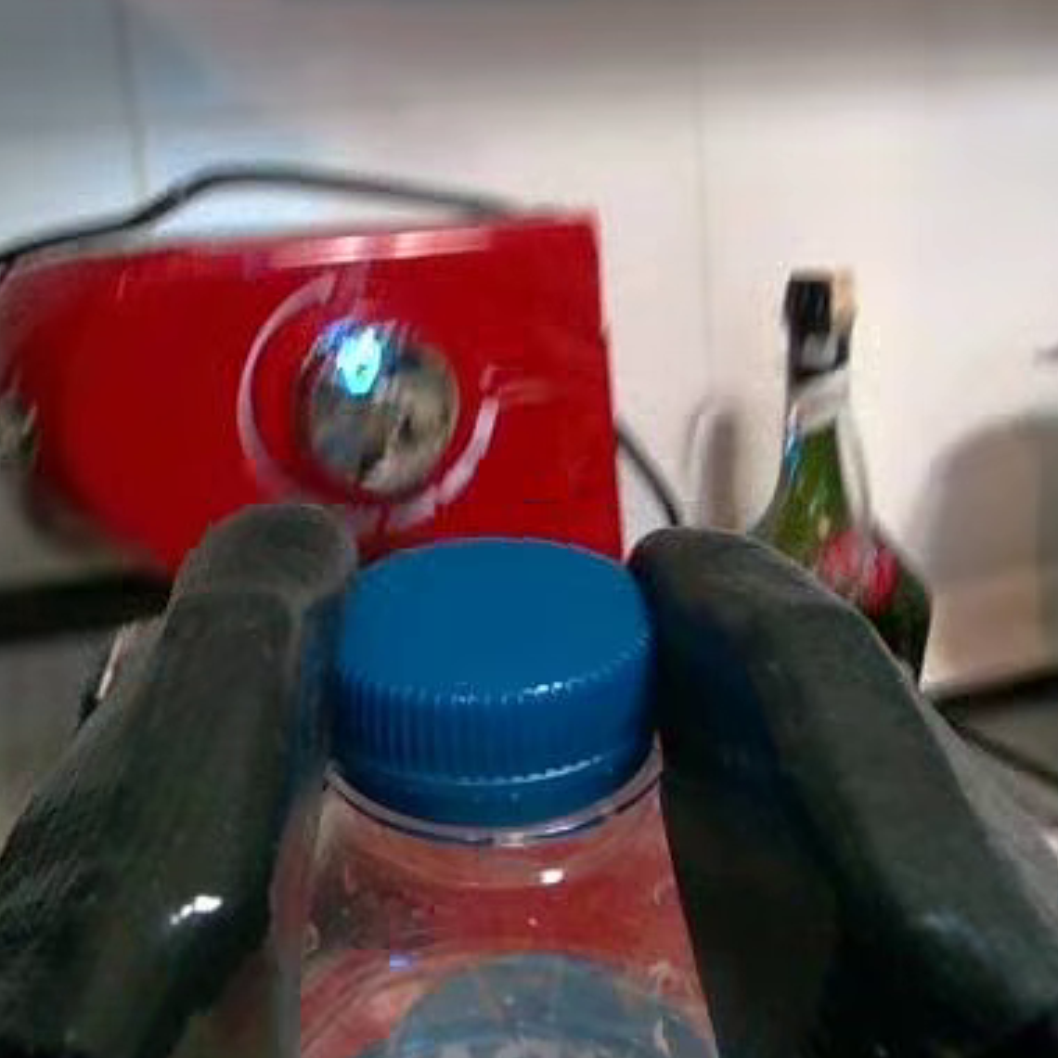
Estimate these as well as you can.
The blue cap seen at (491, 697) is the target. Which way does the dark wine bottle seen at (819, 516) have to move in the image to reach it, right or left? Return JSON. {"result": "left"}
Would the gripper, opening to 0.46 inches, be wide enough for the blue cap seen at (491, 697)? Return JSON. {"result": false}
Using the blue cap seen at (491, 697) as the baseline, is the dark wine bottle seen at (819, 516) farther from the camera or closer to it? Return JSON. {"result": "farther"}
